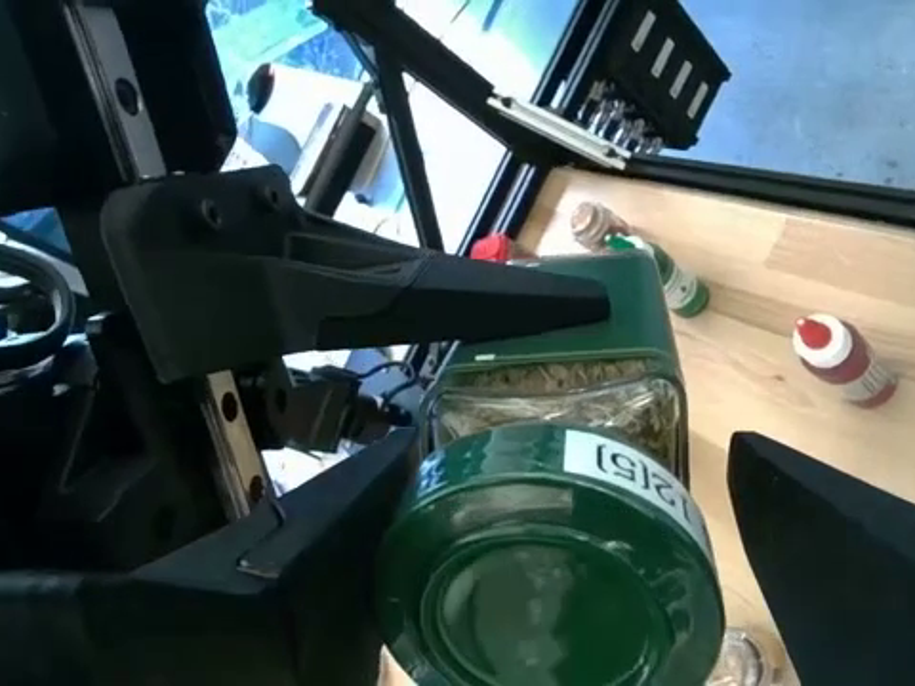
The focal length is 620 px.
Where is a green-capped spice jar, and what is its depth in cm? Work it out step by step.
Pixel: (546, 589)
Edges: (382, 554), (711, 554)
Apparent span = 711 − 382 = 329 px
Real span ≈ 4.0 cm
Depth = focal length × real span ÷ apparent span = 620 × 4.0 ÷ 329 = 7.5 cm
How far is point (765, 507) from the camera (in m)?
0.091
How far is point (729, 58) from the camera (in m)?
1.646
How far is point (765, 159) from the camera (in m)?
1.467
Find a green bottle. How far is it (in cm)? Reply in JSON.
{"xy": [687, 294], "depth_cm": 49.0}
